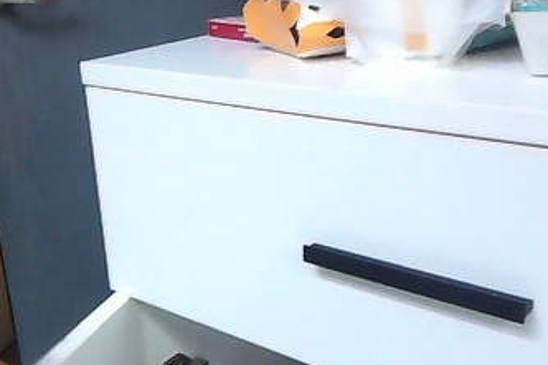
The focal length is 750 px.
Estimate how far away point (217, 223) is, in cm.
56.9
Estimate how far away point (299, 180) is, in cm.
50.3
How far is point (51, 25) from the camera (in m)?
1.224
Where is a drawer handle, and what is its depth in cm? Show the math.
Location: (471, 296)
Edges: (304, 252), (529, 312)
Size in the image = √((529 − 304)² + (312 − 252)²) = 233 px
Actual size ≈ 14.5 cm
Distance from the camera = focal length × actual size / size in the image = 750 × 14.5 / 233 = 46.7 cm
